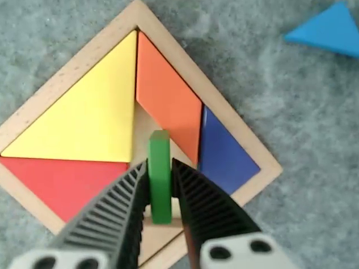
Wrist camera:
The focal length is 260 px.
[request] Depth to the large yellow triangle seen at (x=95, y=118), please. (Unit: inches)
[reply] 5.3 in
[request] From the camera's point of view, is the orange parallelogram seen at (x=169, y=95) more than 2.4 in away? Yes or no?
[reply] yes
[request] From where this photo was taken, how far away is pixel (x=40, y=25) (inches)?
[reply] 5.3 in
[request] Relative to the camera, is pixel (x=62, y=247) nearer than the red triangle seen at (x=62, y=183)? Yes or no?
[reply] yes
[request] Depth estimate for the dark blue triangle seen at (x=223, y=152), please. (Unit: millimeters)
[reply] 141 mm
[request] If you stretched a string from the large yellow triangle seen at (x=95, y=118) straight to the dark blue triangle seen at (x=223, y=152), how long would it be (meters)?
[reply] 0.071 m
